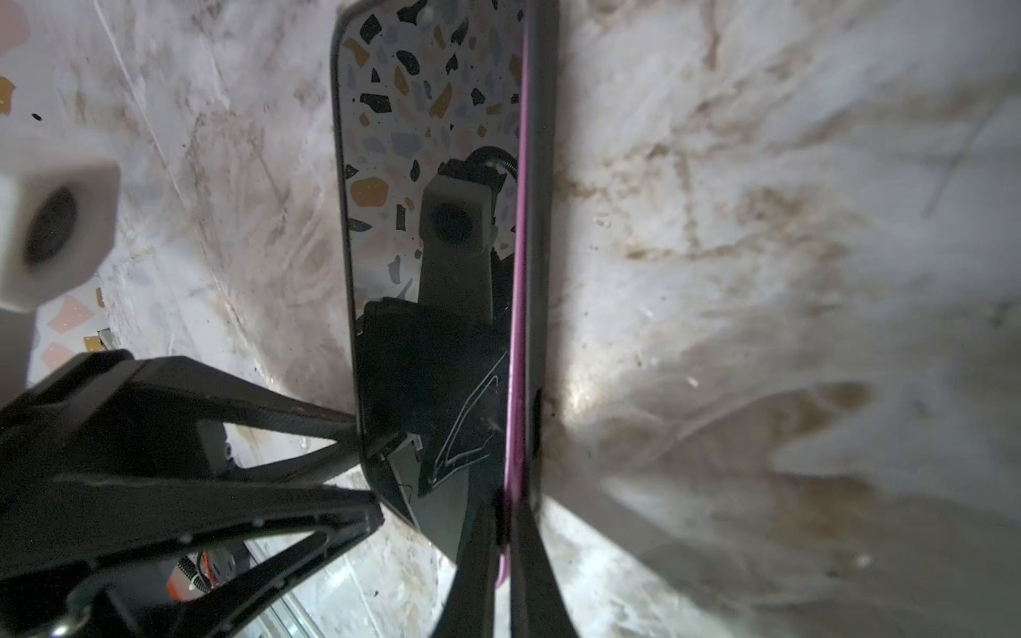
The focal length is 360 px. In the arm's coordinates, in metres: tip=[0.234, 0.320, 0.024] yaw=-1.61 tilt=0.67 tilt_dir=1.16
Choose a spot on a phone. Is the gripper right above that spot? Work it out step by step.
Phone: pixel (444, 91)
Spot straight below the gripper: (530, 488)
Offset right in the image ≈ -0.025 m
Offset up in the image ≈ 0.102 m
Image right, in the arm's axes = (cos(yaw), sin(yaw)) = (cos(-1.61), sin(-1.61)) = (-0.039, -0.999)
Image up, in the arm's axes = (-sin(yaw), cos(yaw)) = (0.999, -0.039)
Move = offset right × image right + offset up × image up = -0.025 × (-0.039, -0.999) + 0.102 × (0.999, -0.039) = (0.103, 0.021) m
New position = tip + move = (0.234, 0.320) + (0.103, 0.021) = (0.337, 0.341) m
Length of the move = √(0.103² + 0.021²) = 0.105 m
Lined up (within 0.02 m)? 0.105 ≥ 0.02, so no
